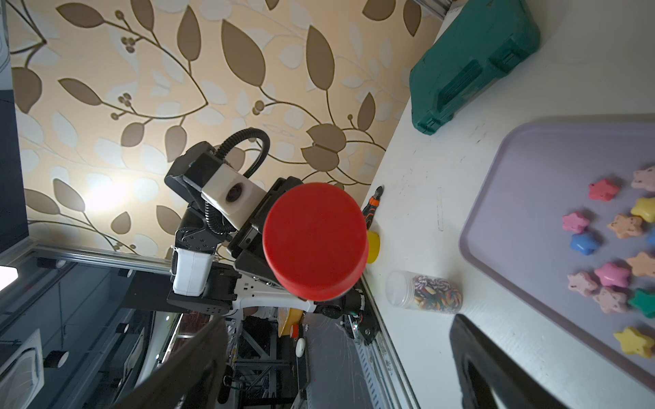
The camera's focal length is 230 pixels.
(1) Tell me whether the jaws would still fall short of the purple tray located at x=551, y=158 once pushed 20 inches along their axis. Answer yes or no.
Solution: No
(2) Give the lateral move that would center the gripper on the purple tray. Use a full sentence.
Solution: Centering the tool tip on the purple tray calls for a sideways translation of 11.6 inches to the right.
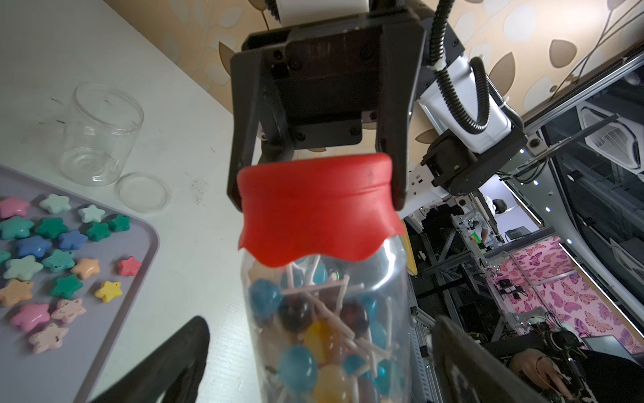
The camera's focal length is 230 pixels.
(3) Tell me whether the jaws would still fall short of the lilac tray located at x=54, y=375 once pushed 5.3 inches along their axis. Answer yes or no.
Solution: No
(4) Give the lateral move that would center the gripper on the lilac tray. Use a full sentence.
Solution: Centering the tool tip on the lilac tray calls for a sideways translation of 10.0 inches to the left.
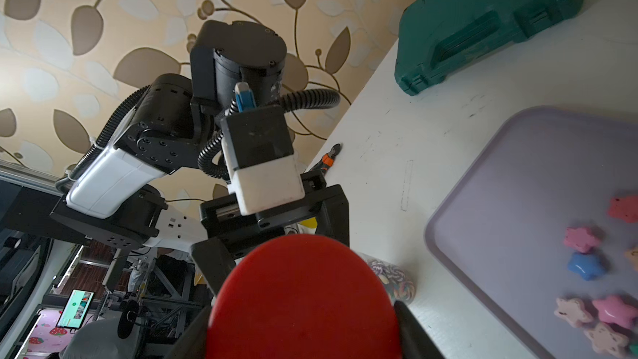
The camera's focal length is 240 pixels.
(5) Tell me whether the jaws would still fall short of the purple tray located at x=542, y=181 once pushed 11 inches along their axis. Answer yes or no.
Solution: No
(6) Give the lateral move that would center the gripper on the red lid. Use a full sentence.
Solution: Centering the tool tip on the red lid calls for a sideways translation of 0.1 inches to the right.
